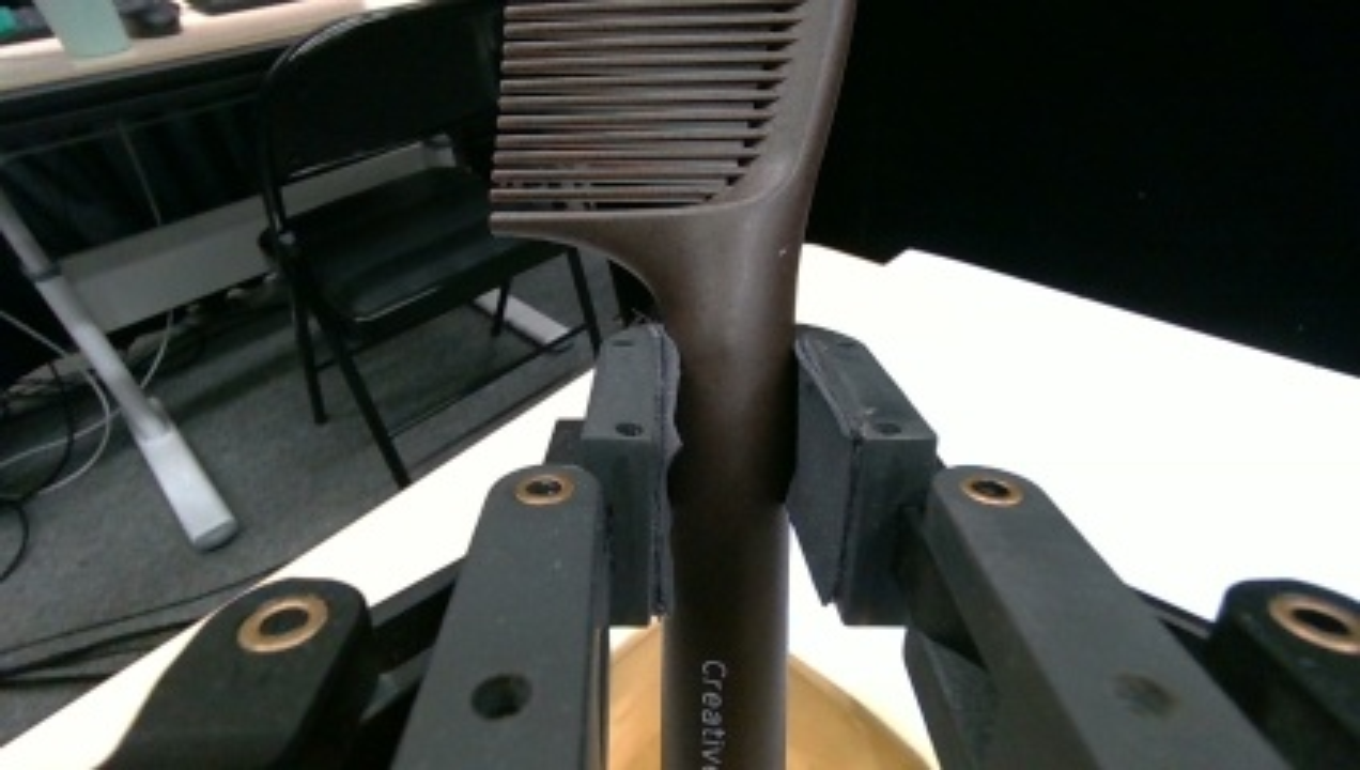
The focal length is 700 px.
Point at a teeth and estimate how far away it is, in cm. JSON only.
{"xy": [639, 78], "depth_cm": 9.8}
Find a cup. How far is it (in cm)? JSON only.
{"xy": [107, 40], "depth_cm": 80.7}
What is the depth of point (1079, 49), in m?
0.927
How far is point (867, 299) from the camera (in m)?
0.475
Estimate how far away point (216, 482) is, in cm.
129.4
